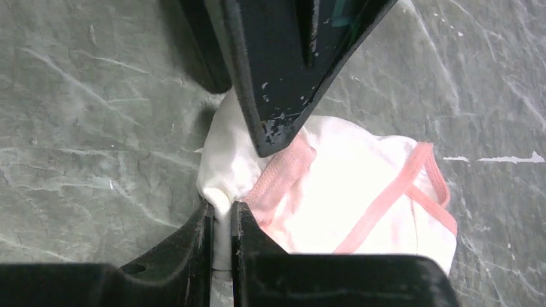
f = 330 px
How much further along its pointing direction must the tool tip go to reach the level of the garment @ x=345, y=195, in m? around 0.020 m
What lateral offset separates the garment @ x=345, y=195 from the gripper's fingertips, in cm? 6.2 cm to the right
